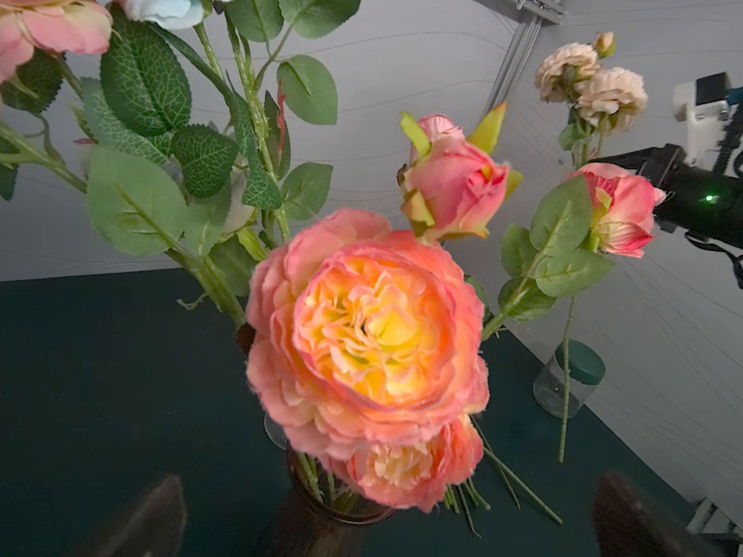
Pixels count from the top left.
Q: Quick one: is the coral bloom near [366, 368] closer to the lens than the vase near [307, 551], or farther? Format: JSON
A: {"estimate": "closer"}
Q: Which way — left or right — should the gripper slide to avoid the vase? Format: JSON
A: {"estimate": "right"}
Q: Which way, up or down in the image, would the vase have to slide to end up at the coral bloom? Format: JSON
A: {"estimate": "up"}
